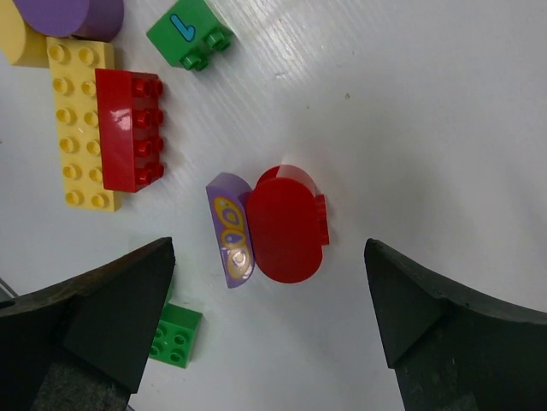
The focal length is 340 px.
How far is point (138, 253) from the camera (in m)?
0.12
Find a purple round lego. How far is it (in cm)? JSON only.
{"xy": [86, 19], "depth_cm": 15.9}
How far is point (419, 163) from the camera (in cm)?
19.6
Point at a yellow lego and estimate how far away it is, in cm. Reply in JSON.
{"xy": [74, 59], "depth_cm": 17.5}
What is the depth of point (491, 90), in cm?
18.0
